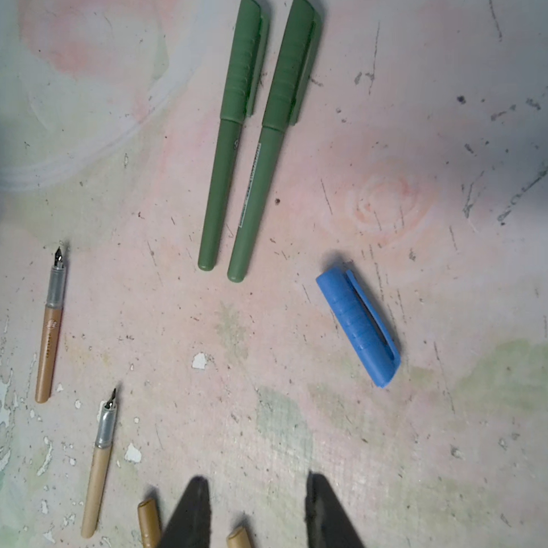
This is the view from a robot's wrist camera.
Operator: To separate the blue pen cap at pixel (358, 318) from the gripper, is it good advice to move the blue pen cap at pixel (358, 318) toward the camera image's right?
Options: yes | no
Robot: yes
Operator: From the wrist camera's view, on which side of the gripper, left or right, could another object sit while sharing the blue pen cap at pixel (358, 318)'s side?
Options: left | right
Robot: right
